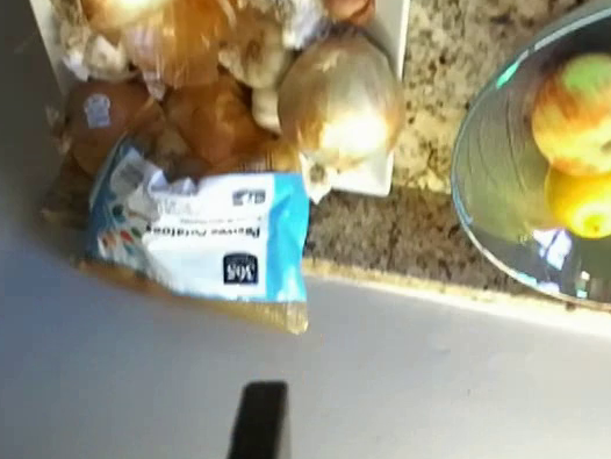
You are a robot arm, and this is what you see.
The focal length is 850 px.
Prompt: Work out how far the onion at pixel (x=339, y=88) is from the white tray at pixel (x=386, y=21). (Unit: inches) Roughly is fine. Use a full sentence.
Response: The vector from the onion at pixel (x=339, y=88) to the white tray at pixel (x=386, y=21) has a length of 2 in.

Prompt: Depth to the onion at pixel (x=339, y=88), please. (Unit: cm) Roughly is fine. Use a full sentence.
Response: The camera sees the onion at pixel (x=339, y=88) at a depth of 57 cm.

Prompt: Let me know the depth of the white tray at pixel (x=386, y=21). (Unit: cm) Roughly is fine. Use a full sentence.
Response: The distance from the camera to the white tray at pixel (x=386, y=21) is 58 cm.

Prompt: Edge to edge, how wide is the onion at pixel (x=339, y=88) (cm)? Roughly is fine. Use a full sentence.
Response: The real-world width of the onion at pixel (x=339, y=88) is close to 9 cm.

